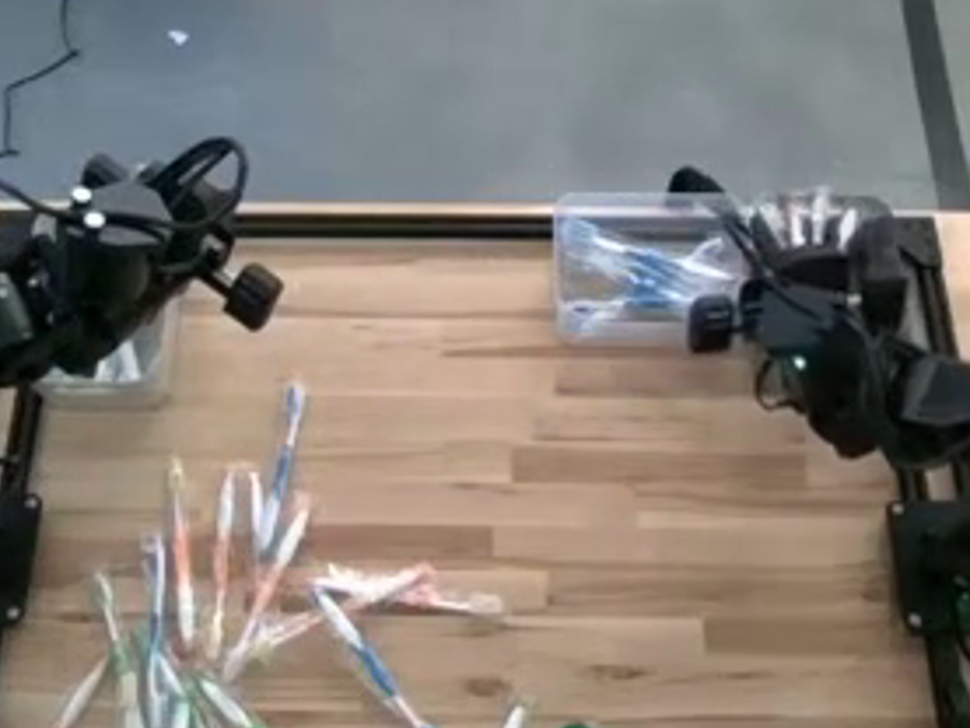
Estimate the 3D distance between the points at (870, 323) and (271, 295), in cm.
51.0
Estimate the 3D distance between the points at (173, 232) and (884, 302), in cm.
58.7
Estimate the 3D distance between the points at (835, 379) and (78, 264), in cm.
55.2
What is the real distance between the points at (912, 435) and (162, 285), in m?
0.570
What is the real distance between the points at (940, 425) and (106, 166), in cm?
65.7
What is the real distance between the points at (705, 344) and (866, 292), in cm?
14.0
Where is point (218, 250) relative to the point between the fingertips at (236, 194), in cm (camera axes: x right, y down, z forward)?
0.0, 5.8, -7.4
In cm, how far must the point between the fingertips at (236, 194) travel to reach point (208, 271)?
9.9
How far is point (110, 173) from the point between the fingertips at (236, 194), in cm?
11.8
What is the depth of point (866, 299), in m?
0.938
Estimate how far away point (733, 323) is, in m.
0.938
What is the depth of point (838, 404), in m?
0.866
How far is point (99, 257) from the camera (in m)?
0.748
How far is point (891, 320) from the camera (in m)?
0.960
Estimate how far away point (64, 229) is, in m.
0.738
